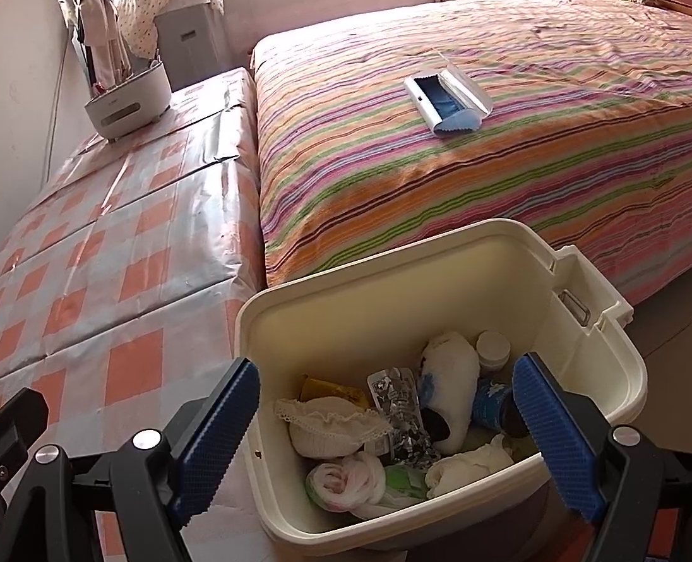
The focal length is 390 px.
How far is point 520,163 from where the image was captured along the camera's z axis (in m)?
0.348

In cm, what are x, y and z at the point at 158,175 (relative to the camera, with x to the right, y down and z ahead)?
(-27.7, -14.8, 50.7)

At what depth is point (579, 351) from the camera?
0.720 ft

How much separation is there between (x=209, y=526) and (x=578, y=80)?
648 millimetres

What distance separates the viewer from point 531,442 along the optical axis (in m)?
0.269

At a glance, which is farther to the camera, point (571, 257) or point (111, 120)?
point (111, 120)

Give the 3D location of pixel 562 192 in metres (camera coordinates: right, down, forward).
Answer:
(0.238, -0.096, 0.373)

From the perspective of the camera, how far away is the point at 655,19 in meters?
0.840

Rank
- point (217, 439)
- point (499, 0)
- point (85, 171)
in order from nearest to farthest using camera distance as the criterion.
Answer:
point (217, 439) → point (85, 171) → point (499, 0)

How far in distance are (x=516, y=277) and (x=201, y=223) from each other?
30.0cm

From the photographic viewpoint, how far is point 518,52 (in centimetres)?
57.3

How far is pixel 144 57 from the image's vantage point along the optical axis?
1646 mm

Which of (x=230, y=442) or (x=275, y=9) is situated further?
(x=275, y=9)

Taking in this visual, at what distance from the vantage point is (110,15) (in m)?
1.161

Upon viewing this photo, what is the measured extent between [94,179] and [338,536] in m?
0.731

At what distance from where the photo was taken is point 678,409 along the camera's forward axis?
0.475 meters

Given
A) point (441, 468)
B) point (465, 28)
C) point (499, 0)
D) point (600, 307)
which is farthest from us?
point (499, 0)

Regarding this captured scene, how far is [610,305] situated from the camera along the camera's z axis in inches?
7.72

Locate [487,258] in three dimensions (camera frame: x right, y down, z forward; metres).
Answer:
(0.104, -0.016, 0.274)

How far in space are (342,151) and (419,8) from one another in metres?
1.176

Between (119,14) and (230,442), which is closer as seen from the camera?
(230,442)

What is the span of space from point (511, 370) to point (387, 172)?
216 mm

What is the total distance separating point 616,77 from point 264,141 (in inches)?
22.14
